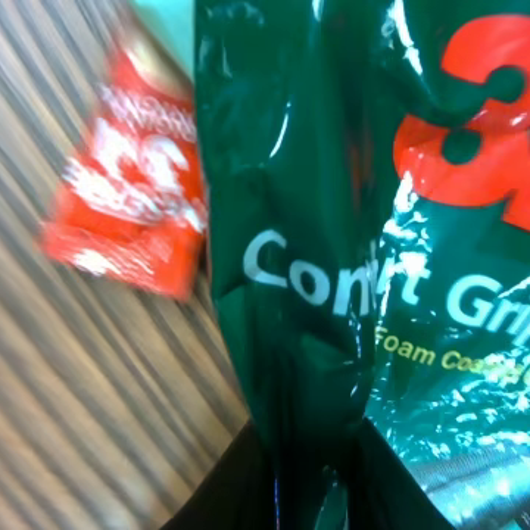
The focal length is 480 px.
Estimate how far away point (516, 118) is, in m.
0.122
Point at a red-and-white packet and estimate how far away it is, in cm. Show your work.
Pixel: (124, 230)
Endpoints: (110, 278), (180, 78)
Size in pixels = √((180 − 110)² + (278 − 78)²) = 212 px
Real size ≈ 4.7 cm
Depth = focal length × real size ÷ size in pixels = 480 × 4.7 ÷ 212 = 10.6 cm
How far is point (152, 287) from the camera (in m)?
0.109
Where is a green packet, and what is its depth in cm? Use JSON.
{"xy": [493, 162], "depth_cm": 12.2}
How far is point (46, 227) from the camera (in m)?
0.113
